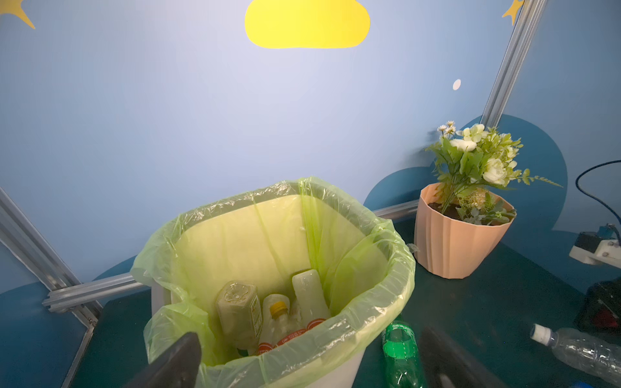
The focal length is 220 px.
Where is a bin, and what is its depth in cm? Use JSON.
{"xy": [292, 227], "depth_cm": 38.5}
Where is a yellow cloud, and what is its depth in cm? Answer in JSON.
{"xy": [283, 23], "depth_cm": 37.9}
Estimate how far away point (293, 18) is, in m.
0.381
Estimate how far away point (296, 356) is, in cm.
15.4
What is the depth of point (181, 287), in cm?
21.4
